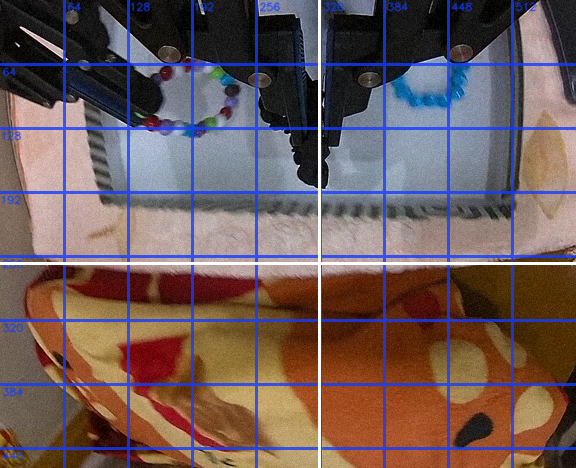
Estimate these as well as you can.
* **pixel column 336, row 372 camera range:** 14 cm
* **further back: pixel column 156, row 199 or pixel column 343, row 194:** Pixel column 156, row 199
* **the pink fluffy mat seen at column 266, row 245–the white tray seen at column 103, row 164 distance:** 18 cm
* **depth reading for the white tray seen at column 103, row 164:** 23 cm
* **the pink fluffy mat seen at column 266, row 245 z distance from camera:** 20 cm
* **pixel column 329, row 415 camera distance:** 14 cm
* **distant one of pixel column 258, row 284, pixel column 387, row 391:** Pixel column 258, row 284
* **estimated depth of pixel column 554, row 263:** 17 cm
